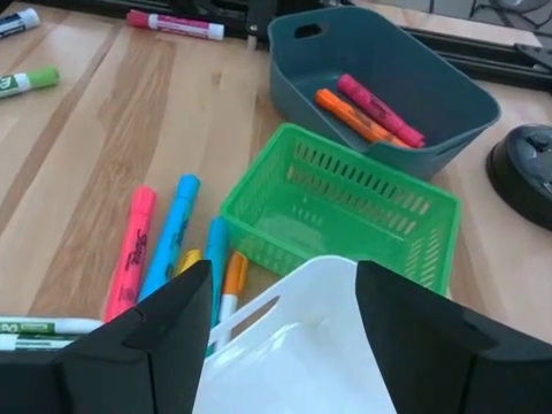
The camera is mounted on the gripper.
Which side edge of the image is the teal bin at (455, 97) not close to, left or right?
A: right
B: left

B

Turn this picture through a half turn: is the teal bin at (455, 97) then on the right or left of it?
A: right
B: left

B

